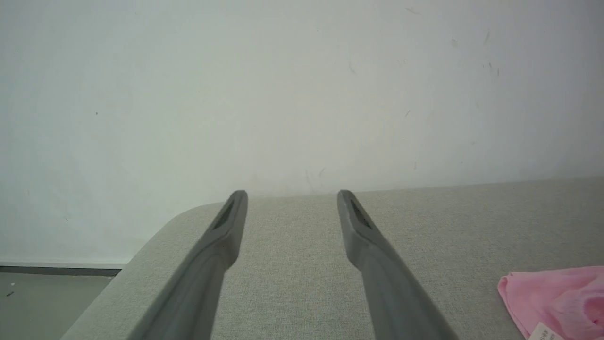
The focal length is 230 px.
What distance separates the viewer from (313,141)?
1.882 ft

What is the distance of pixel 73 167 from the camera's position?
68.0 centimetres

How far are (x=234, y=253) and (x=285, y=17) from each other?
50.0 centimetres

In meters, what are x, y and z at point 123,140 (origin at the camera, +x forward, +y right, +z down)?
(0.623, -0.484, -0.069)

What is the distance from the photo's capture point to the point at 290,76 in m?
0.508

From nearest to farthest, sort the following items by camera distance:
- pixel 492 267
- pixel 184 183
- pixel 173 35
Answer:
pixel 492 267
pixel 173 35
pixel 184 183

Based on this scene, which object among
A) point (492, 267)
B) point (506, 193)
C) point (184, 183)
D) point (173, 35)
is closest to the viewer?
point (492, 267)

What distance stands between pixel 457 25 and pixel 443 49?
46 millimetres

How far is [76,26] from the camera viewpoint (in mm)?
501

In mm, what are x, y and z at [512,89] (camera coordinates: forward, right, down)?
(472, 453, -164)

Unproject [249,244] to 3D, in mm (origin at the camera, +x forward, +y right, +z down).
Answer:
(352, -77, 119)

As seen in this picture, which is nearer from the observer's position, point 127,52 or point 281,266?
point 281,266

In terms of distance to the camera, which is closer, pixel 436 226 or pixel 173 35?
pixel 436 226

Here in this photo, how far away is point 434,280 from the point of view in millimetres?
242

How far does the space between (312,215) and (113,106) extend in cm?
58.4

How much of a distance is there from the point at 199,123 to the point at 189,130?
0.033m

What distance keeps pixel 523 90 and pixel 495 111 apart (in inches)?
2.63

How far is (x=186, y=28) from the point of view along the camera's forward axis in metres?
0.486

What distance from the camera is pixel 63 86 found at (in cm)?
56.9

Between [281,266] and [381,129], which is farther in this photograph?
[381,129]

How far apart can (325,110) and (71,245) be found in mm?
1081

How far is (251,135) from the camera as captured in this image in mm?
583

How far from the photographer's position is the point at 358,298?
0.240 meters
